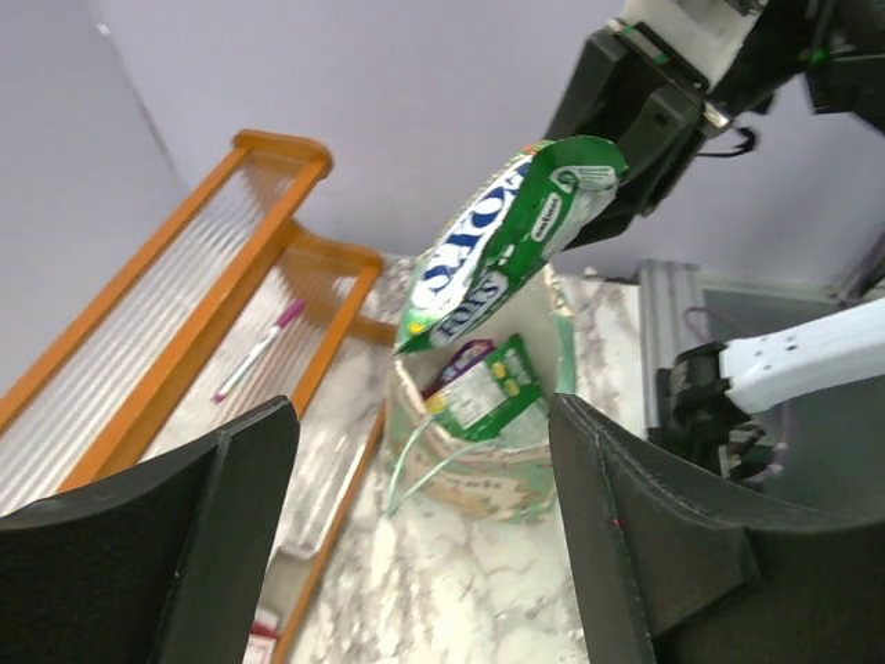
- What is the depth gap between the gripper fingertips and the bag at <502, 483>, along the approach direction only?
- About 128 millimetres.
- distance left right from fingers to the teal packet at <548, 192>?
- Right by 50 millimetres.
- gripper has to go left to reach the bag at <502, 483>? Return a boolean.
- False
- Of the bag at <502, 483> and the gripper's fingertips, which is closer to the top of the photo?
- The gripper's fingertips.
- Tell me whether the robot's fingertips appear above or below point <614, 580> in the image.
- Above.
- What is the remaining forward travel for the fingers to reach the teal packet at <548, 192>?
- About 110 millimetres.
